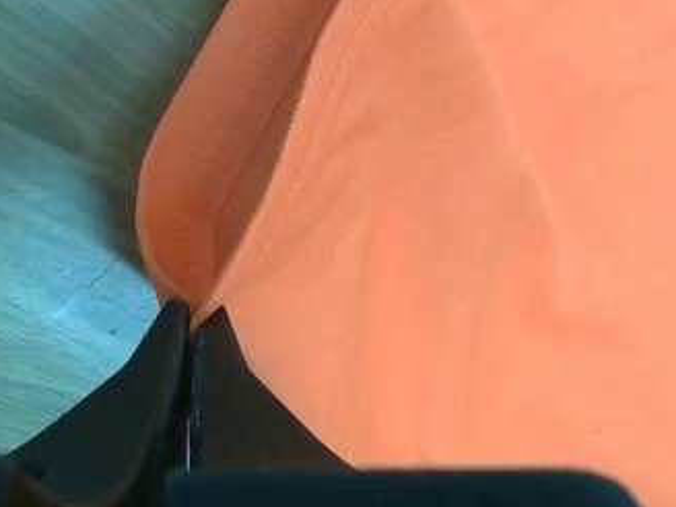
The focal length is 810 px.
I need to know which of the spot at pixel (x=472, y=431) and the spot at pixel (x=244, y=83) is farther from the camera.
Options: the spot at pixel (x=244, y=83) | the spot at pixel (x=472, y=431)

the spot at pixel (x=472, y=431)

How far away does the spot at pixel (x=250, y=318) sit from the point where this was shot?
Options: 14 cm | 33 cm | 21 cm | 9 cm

21 cm

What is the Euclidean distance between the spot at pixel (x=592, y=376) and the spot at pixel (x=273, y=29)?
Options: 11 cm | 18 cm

18 cm

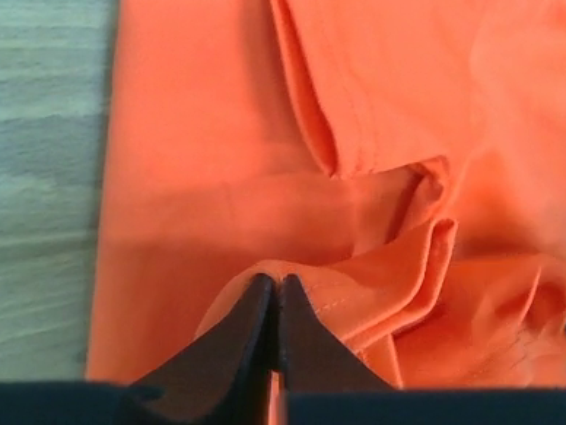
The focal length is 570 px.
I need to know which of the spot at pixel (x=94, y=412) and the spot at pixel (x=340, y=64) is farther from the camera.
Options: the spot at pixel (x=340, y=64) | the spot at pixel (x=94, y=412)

the spot at pixel (x=340, y=64)

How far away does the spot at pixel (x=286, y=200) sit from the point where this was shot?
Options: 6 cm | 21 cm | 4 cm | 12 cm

21 cm

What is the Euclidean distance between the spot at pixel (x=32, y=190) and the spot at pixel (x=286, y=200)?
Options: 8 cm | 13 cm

8 cm

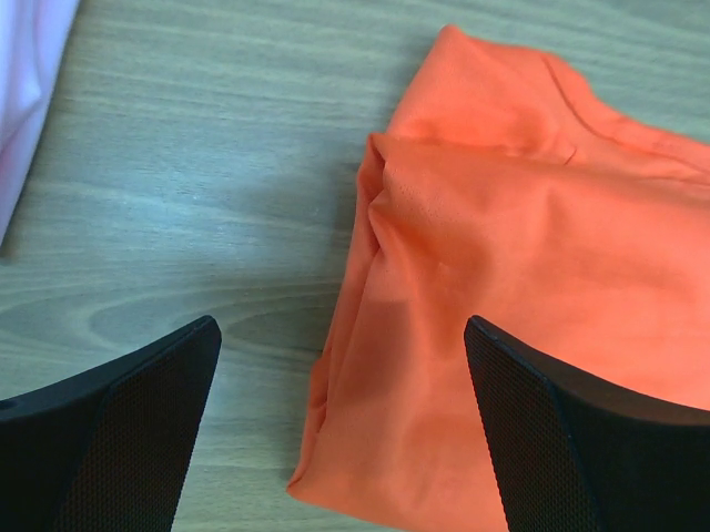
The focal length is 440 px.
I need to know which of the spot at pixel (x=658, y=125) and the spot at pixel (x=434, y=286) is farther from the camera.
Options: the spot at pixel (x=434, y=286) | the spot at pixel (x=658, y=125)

the spot at pixel (x=658, y=125)

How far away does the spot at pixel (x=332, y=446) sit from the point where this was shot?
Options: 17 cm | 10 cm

17 cm

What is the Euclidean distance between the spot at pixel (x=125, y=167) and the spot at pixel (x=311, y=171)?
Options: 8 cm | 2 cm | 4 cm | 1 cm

8 cm

